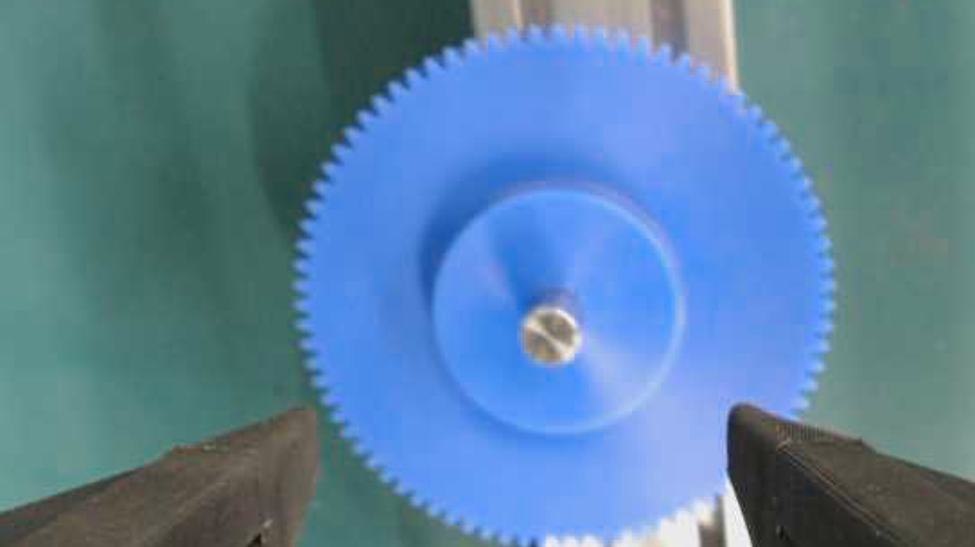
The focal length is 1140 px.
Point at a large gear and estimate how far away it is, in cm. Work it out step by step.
Pixel: (564, 248)
Opposite edges: (373, 468), (742, 99)
Apparent size = sqrt((742 - 373)^2 + (468 - 99)^2) = 522 px
Physical size ≈ 10.9 cm
Depth = focal length * physical size / apparent size = 1140 * 10.9 / 522 = 23.8 cm
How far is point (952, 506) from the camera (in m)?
0.113
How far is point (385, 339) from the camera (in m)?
0.238
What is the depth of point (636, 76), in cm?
22.0
